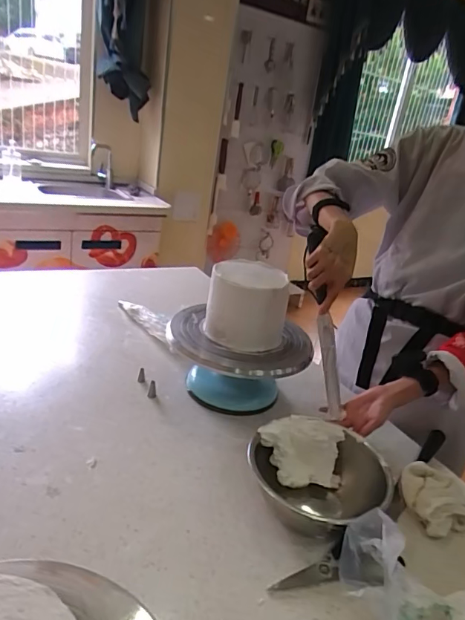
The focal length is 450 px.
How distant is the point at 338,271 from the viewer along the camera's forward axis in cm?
70.6

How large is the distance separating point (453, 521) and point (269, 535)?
0.296 meters

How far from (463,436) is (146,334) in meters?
0.727

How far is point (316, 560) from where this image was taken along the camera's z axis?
2.018 feet

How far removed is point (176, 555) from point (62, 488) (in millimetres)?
197

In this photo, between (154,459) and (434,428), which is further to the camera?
(434,428)

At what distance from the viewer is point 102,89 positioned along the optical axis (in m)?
2.011

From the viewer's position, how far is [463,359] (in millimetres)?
832

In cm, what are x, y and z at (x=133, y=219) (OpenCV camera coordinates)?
(-48.3, -44.3, 220.8)

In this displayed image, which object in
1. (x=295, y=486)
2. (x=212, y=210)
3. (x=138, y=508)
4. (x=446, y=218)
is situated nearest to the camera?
(x=138, y=508)

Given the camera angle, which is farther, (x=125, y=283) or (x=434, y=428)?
(x=125, y=283)

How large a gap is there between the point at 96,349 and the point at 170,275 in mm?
500

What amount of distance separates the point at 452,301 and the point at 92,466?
70.3cm

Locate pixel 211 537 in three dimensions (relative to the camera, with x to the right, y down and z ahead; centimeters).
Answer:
(-2.9, 31.6, 63.3)

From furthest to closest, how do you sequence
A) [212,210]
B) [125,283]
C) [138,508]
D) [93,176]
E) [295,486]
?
[212,210] → [93,176] → [125,283] → [295,486] → [138,508]

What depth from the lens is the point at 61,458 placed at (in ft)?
2.346

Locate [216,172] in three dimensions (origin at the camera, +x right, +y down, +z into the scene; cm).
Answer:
(-9.6, -83.6, 273.0)

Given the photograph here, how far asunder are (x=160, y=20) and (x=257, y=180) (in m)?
1.076

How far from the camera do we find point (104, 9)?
1726 millimetres

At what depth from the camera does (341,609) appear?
0.558 m

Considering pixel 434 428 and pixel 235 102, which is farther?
pixel 235 102

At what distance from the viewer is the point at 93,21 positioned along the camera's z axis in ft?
6.083

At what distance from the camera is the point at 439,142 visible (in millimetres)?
845
